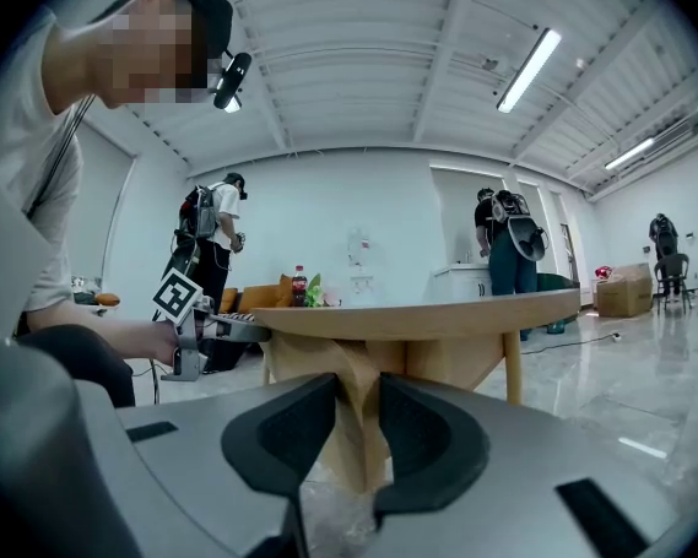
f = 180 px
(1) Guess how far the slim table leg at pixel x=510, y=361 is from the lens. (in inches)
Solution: ~10.5 in
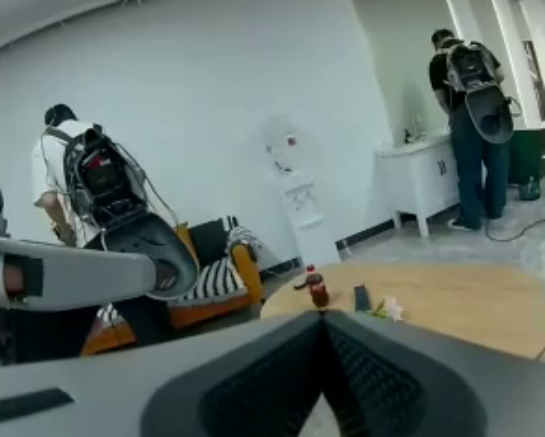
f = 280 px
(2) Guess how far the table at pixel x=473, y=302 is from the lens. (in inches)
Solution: ~26.6 in
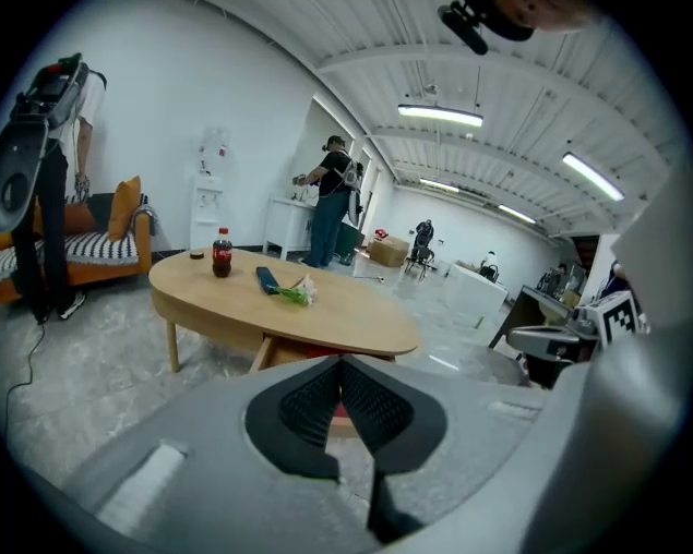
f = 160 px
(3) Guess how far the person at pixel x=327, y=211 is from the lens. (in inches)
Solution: ~74.0 in
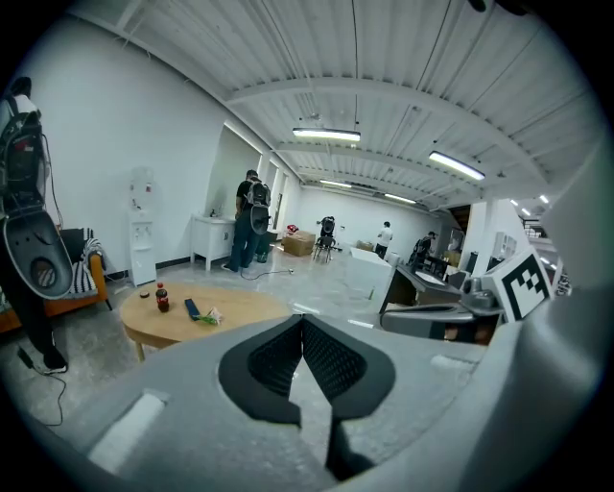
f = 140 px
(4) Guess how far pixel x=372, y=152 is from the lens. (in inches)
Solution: ~111.1 in
